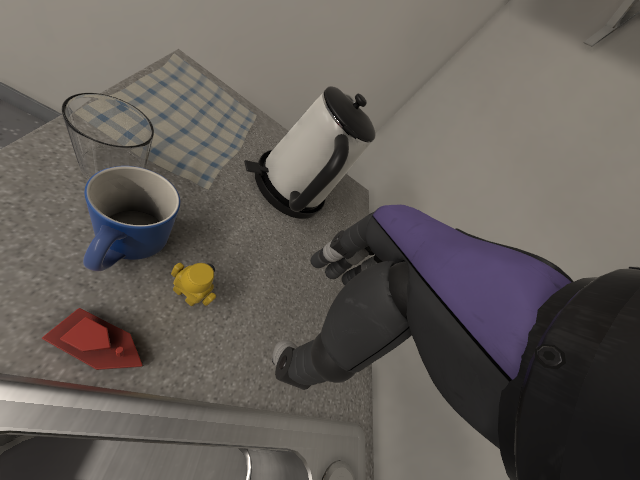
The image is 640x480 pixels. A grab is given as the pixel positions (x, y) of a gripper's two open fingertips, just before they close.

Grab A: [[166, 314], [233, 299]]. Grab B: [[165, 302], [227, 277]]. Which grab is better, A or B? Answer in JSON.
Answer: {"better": "B", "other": "slips"}

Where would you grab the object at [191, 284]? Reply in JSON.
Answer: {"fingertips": [[169, 290], [219, 276]]}

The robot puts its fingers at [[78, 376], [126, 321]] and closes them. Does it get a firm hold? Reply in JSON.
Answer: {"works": true}

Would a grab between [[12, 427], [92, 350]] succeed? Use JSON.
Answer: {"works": false, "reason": "finger_hits_object"}

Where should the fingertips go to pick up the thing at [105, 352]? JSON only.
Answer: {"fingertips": [[74, 375], [128, 320]]}

